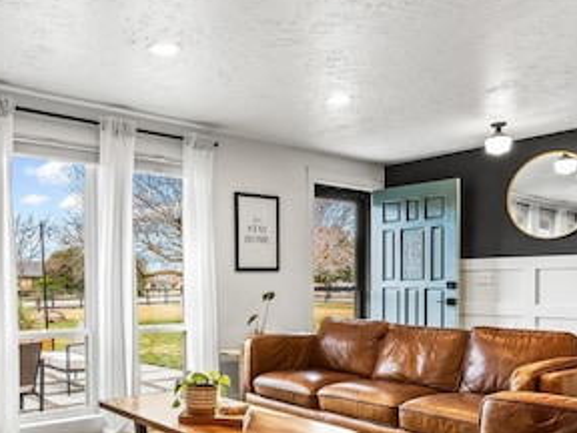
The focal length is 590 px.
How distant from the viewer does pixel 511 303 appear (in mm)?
5590

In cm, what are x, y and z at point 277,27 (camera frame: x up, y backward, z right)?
(92, -306, -8)

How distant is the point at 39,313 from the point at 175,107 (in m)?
1.78

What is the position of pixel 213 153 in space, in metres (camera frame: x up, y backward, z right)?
(0.50, -4.87, -0.64)

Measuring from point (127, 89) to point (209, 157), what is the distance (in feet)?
3.64

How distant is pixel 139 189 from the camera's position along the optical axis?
4.56 meters

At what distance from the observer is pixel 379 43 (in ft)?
11.0

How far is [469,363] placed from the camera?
154 inches

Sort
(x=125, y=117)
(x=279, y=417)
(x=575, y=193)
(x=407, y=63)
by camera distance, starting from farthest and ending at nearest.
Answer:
(x=575, y=193) → (x=125, y=117) → (x=407, y=63) → (x=279, y=417)

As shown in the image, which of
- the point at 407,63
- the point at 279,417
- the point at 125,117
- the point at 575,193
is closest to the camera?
the point at 279,417

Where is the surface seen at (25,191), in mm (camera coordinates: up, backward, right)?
(178, -3909, -1835)

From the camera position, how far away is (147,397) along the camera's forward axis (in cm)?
322

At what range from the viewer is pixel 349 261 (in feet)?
21.0

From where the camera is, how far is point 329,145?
5.68 meters

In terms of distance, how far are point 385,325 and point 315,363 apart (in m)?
0.63

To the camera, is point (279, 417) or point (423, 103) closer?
point (279, 417)

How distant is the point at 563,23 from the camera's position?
10.6ft

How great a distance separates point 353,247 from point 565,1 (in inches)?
148

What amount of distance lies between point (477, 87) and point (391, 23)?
1.30 meters

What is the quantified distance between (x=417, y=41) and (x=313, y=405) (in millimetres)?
2299

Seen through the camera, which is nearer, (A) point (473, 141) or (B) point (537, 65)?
(B) point (537, 65)

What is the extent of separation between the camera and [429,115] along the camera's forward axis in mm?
4789

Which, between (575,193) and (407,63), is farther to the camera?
(575,193)
